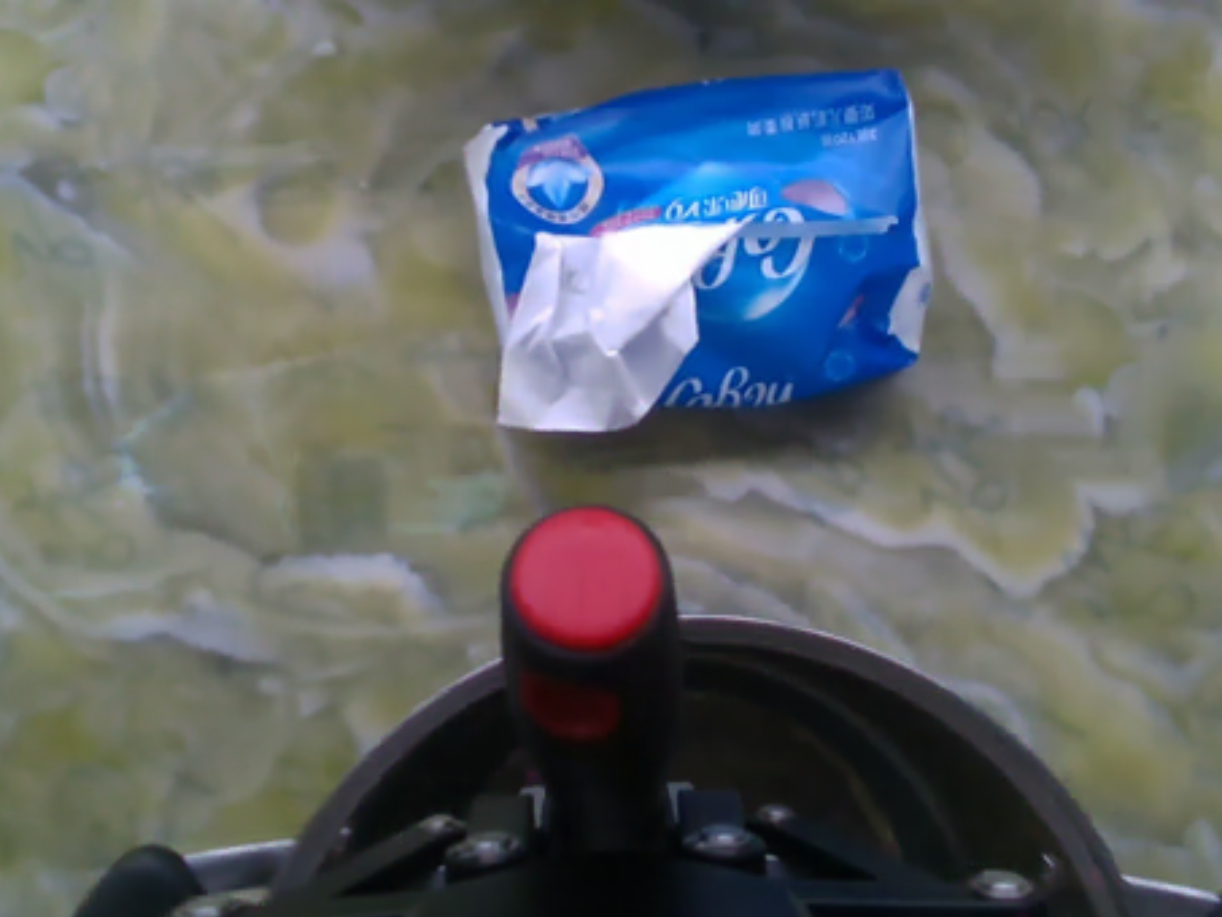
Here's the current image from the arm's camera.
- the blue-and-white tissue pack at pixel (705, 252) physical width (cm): 14.2
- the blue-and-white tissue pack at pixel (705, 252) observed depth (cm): 38.6
